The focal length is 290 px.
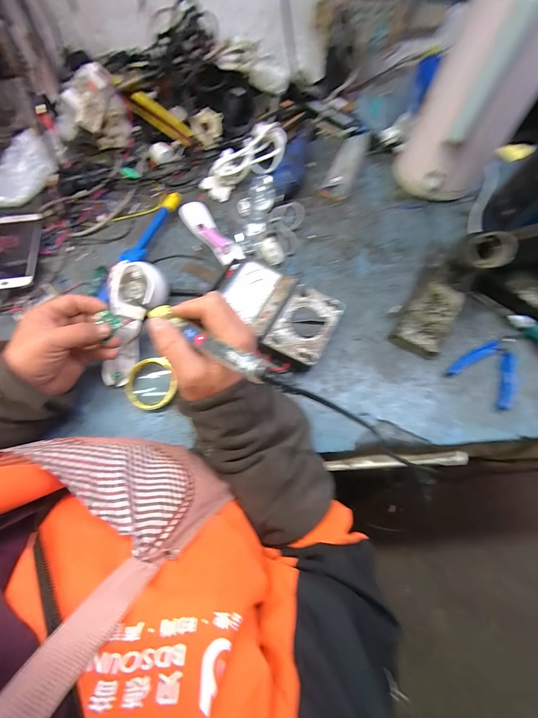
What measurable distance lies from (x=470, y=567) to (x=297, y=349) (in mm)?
1136

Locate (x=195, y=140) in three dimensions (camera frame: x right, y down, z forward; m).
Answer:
(-0.149, -0.443, 0.560)

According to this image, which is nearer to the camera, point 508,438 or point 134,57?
point 508,438

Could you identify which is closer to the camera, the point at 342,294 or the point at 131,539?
the point at 131,539

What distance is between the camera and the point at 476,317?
1.468ft

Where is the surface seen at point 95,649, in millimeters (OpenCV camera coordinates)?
(-81, 134, 135)

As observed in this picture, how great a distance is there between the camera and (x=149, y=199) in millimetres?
525

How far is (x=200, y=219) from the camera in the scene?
0.506 m

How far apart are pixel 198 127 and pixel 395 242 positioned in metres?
0.436

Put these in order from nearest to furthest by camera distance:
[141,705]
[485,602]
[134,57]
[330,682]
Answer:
[141,705] < [330,682] < [134,57] < [485,602]

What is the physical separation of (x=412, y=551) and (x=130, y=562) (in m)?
1.156

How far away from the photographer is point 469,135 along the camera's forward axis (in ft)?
1.361

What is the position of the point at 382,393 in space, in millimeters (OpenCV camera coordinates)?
(155, 46, 398)

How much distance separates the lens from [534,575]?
0.999m

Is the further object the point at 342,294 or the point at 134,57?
the point at 134,57

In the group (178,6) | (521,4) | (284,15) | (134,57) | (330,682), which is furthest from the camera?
(284,15)

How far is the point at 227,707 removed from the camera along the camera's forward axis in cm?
12.8

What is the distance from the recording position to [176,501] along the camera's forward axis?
0.772ft

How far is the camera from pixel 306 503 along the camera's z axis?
286 mm

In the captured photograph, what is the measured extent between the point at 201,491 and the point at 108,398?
0.214m

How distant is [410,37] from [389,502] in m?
1.277

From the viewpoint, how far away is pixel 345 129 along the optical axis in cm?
58.9

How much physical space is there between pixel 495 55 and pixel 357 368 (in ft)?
1.330
